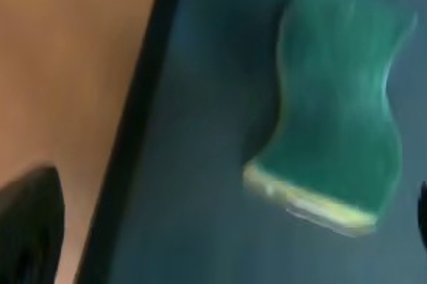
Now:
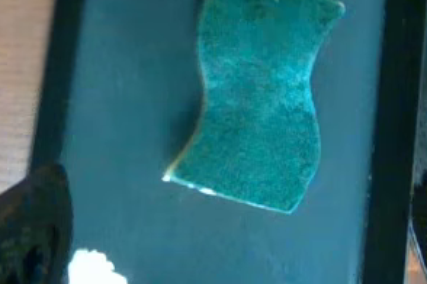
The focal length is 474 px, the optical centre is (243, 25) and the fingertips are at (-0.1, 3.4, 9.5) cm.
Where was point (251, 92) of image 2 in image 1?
[331, 95]
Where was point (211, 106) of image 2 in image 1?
[290, 107]
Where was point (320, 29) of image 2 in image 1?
[394, 39]
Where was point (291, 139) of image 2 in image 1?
[372, 142]
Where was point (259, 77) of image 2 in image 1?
[337, 80]
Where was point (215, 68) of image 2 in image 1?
[294, 72]
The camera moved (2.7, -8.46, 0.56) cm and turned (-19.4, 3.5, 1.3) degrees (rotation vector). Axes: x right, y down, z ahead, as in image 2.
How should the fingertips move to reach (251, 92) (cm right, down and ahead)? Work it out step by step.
Match in image 1: (331, 95)
Lens distortion: small
With the camera's turn undone = (331, 95) rotated by (19.4, -3.5, -1.3) degrees = (301, -69)
Shift in y = -69 - 92 = -161 px
Pixels from centre = -69 - 25 = -94 px
Depth = (focal length * move down - pixels from centre * move ahead) / shift = (474 * (-8.46) - (-94) * 0.56) / (-161) = (-4010.04 - (-52.64)) / (-161) = -3957.4 / (-161) = 24.6 cm
Right of the camera = (x - centre x) * depth / focal length = (251 - 243) * 24.6 / 474 = 0.4 cm
Down from the camera = (y - centre y) * depth / focal length = (92 - 25) * 24.6 / 474 = 3.5 cm
Offset = (right, down, depth) - fingertips = (0.4, 3.5, 24.6) - (-0.1, 3.4, 9.5) = (0.5, 0.1, 15.1) cm
Between the fingers? no
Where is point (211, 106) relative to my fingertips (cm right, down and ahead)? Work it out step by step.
Match in image 1: (290, 107)
Lens distortion: small
With the camera's turn undone = (290, 107) rotated by (19.4, -3.5, -1.3) degrees = (261, -56)
Shift in y = -56 - 106 = -162 px
Pixels from centre = -56 - 25 = -81 px
Depth = (focal length * move down - pixels from centre * move ahead) / shift = (474 * (-8.46) - (-81) * 0.56) / (-162) = (-4010.04 - (-45.36)) / (-162) = -3964.68 / (-162) = 24.5 cm
Right of the camera = (x - centre x) * depth / focal length = (211 - 243) * 24.5 / 474 = -1.7 cm
Down from the camera = (y - centre y) * depth / focal length = (106 - 25) * 24.5 / 474 = 4.2 cm
Offset = (right, down, depth) - fingertips = (-1.7, 4.2, 24.5) - (-0.1, 3.4, 9.5) = (-1.6, 0.8, 15.0) cm
Between the fingers? no
